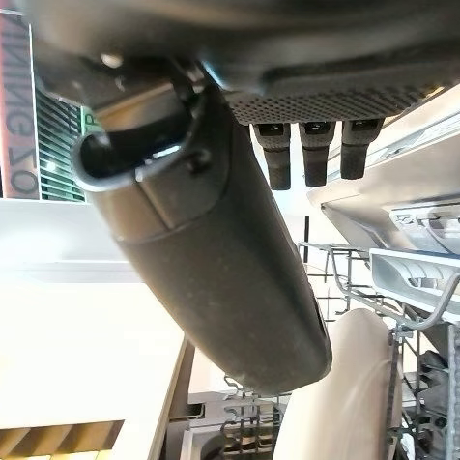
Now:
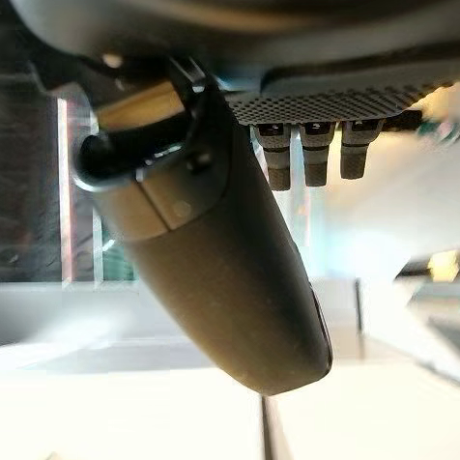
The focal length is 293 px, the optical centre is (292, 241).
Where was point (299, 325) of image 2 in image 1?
on the gripper
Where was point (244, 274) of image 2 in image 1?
on the gripper
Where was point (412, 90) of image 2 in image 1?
on the gripper
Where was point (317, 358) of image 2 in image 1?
on the gripper
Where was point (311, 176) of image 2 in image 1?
on the gripper
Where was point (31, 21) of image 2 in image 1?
on the gripper
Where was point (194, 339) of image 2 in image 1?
on the gripper
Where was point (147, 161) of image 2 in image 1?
on the gripper
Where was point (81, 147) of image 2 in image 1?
on the gripper
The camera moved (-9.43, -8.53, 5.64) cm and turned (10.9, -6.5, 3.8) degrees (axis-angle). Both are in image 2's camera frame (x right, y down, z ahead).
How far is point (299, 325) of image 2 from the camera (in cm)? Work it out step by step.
In image 1: it moves with the camera, so can't triangulate
Estimated depth ≈ 9.1 cm
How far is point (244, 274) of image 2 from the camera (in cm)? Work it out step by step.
In image 1: it moves with the camera, so can't triangulate
Estimated depth ≈ 6.9 cm
